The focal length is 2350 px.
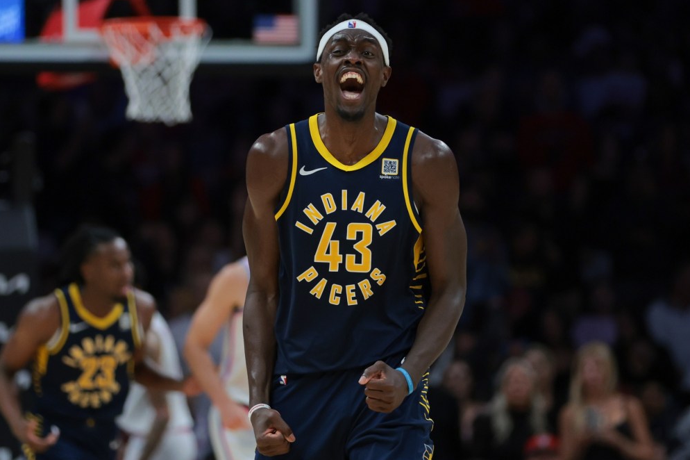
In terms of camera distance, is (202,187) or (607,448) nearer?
(607,448)

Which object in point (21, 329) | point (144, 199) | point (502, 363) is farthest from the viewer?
point (144, 199)

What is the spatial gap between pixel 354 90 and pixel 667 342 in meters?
13.0

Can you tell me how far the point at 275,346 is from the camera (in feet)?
24.6

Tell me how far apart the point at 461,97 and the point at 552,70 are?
974mm

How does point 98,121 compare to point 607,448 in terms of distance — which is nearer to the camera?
point 607,448

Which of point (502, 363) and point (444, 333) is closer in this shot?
point (444, 333)

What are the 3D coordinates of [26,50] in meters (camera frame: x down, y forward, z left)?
(-1.10, 14.35, 1.95)

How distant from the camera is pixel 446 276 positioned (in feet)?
24.1

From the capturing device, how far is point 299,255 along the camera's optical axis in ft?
23.8

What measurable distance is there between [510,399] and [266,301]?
863 cm

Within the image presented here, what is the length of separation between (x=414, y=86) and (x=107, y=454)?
1172 cm

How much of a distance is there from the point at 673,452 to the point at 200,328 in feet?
19.8

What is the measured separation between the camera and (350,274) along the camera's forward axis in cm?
717

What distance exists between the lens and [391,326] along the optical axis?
7.23 m

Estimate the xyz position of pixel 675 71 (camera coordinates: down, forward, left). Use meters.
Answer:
(-1.55, 23.16, -3.25)

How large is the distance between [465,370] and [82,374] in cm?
593

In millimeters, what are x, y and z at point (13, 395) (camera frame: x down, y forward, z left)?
(827, 11795, 1663)

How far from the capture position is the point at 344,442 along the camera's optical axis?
711cm

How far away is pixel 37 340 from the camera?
11803 millimetres

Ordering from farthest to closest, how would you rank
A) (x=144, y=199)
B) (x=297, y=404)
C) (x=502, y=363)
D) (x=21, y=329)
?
(x=144, y=199) > (x=502, y=363) > (x=21, y=329) > (x=297, y=404)

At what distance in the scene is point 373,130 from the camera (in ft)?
24.1

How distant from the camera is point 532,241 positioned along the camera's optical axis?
68.0 feet
